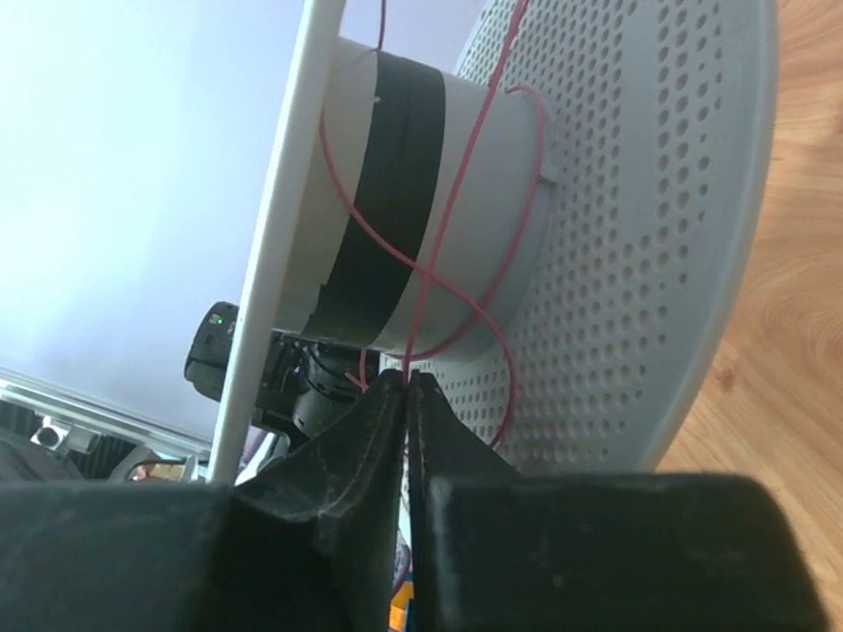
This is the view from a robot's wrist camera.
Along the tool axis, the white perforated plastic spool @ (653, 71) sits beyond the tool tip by 0.7 inches.
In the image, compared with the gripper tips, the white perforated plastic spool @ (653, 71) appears higher.
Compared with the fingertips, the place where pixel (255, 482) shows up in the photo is lower.
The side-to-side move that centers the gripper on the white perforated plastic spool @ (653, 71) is 1.8 inches right.
